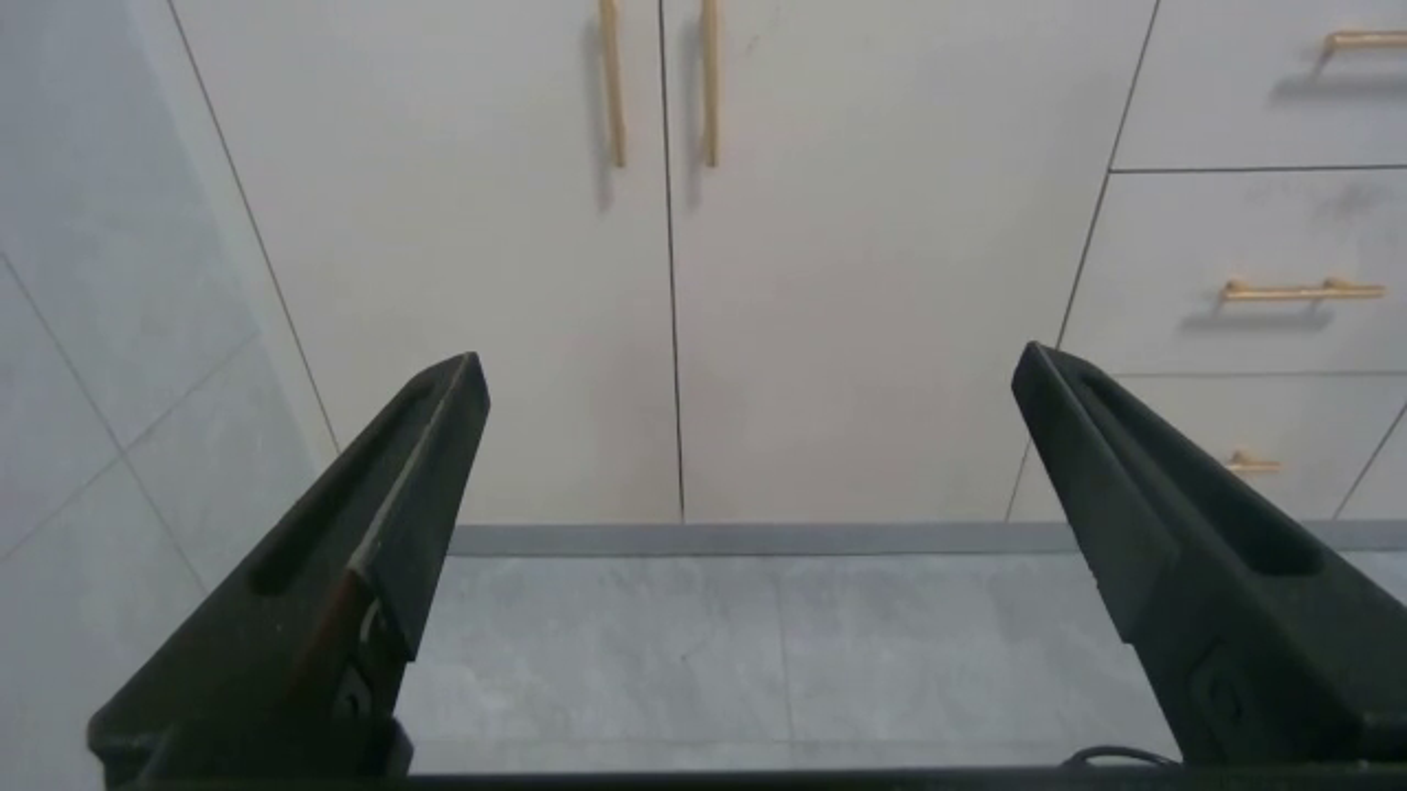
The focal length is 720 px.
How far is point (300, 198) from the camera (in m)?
0.649
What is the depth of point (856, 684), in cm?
82.3
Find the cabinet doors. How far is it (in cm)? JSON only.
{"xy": [880, 264], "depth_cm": 69.7}
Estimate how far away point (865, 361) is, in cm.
76.2
